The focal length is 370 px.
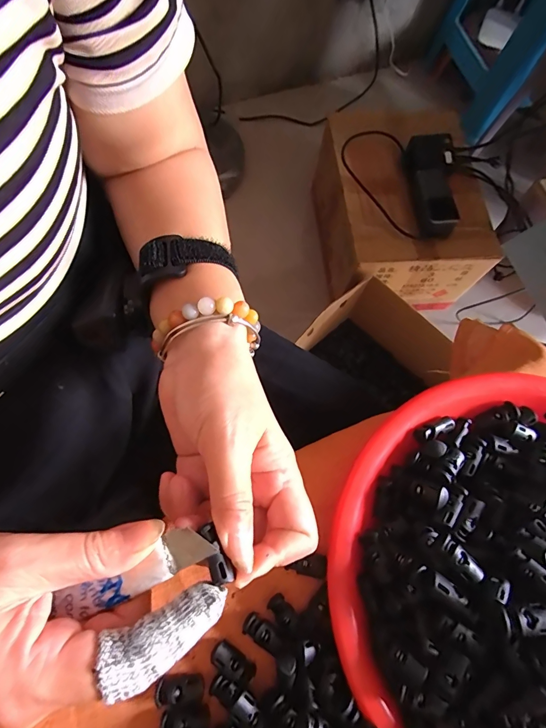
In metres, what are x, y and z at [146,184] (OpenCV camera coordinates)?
(-0.087, -0.122, 0.256)

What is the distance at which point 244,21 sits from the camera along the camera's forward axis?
85.5 cm

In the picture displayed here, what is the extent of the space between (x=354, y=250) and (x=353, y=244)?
14 mm

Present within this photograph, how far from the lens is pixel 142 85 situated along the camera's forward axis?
0.20 meters

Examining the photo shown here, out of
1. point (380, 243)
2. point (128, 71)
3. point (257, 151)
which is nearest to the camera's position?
point (128, 71)

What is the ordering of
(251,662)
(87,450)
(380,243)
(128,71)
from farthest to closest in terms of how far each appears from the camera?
(380,243) → (87,450) → (251,662) → (128,71)

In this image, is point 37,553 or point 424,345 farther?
point 424,345

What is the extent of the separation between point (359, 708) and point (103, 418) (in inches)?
9.87

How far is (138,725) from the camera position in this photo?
8.03 inches

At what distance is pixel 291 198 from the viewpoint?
1072 millimetres

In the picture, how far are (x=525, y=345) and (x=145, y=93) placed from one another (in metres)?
0.33

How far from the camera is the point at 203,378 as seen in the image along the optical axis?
0.18m

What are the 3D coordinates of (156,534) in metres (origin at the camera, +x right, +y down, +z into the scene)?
(-0.053, 0.078, 0.164)

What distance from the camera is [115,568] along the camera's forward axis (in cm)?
15.7

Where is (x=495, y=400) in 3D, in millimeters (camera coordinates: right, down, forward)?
(158, 27, 268)

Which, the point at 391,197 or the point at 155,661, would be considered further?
the point at 391,197

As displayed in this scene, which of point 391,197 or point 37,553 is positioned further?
point 391,197

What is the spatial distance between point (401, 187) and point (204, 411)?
743mm

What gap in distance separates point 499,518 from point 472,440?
0.05 m

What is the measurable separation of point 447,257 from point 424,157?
0.22 m

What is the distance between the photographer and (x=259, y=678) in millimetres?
214

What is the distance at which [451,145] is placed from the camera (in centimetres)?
74.2

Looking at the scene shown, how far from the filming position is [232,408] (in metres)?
0.18
